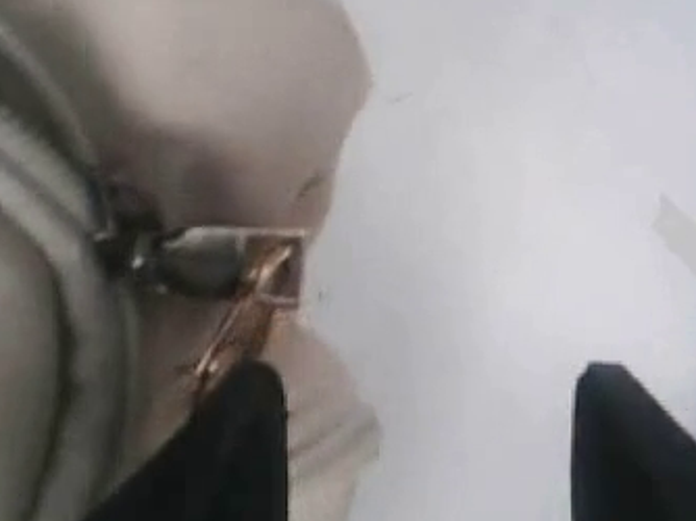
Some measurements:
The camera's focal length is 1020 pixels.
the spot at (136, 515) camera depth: 0.09 m.
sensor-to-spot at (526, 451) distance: 0.34 m.
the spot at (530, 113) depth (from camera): 0.40 m.
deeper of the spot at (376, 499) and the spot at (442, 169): The spot at (442, 169).
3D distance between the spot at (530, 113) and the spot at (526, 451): 0.13 m.
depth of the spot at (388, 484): 0.31 m.
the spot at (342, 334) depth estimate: 0.32 m.
